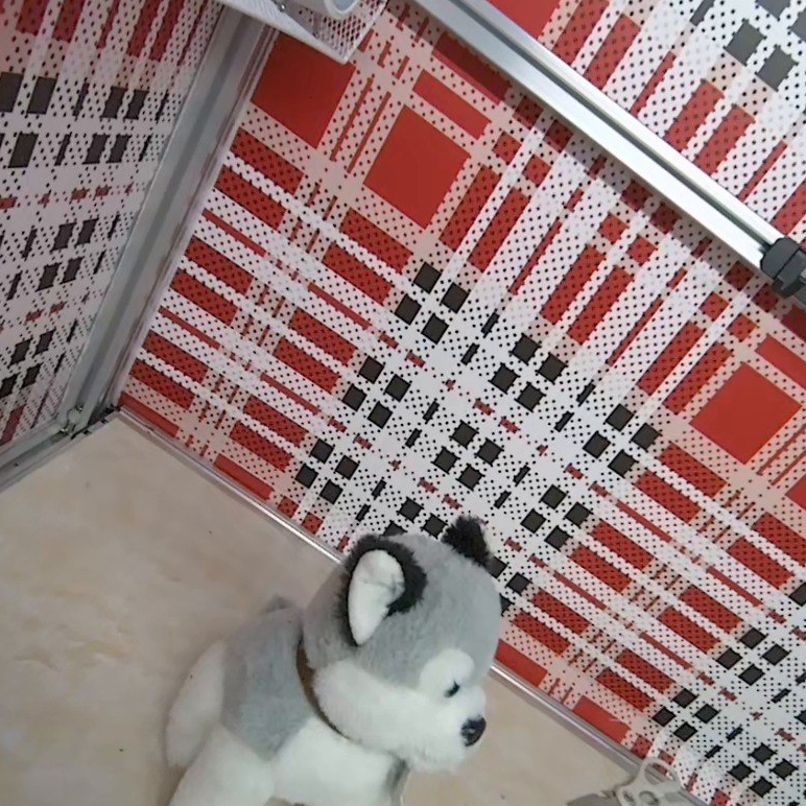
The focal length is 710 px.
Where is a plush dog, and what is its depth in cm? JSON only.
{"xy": [332, 698], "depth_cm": 36.9}
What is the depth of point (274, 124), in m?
0.609
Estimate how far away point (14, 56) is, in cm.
37.8
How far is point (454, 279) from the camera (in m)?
0.639
